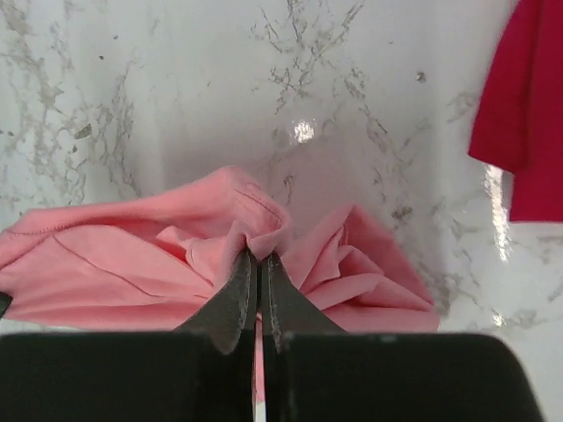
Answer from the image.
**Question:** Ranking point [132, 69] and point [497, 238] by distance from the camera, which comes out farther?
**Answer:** Point [132, 69].

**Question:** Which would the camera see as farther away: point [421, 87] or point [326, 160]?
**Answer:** Point [326, 160].

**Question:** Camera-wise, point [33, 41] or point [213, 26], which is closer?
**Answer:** Point [213, 26].

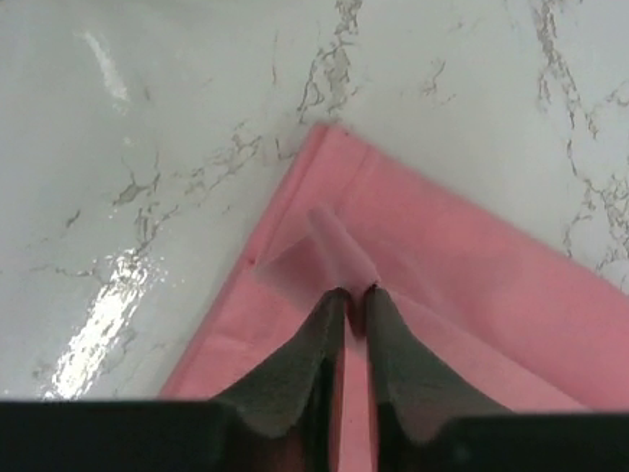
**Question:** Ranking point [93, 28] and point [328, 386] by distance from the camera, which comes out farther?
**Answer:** Point [93, 28].

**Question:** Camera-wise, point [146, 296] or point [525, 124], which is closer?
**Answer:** Point [146, 296].

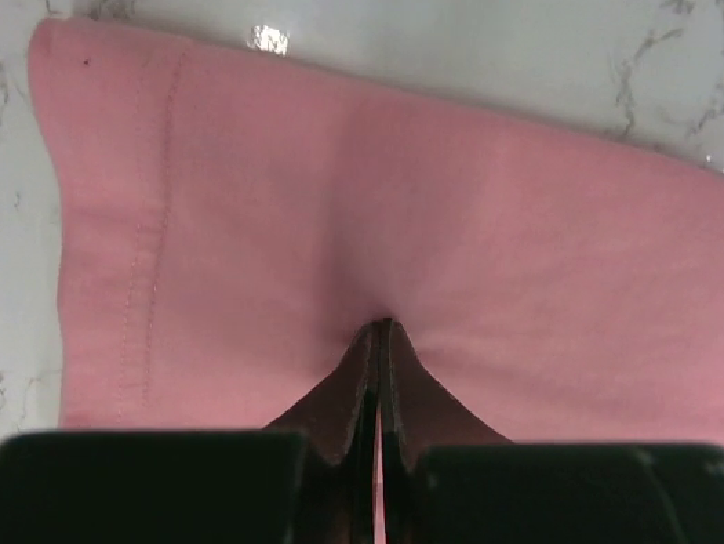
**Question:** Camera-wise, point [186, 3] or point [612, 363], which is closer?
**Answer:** Point [186, 3].

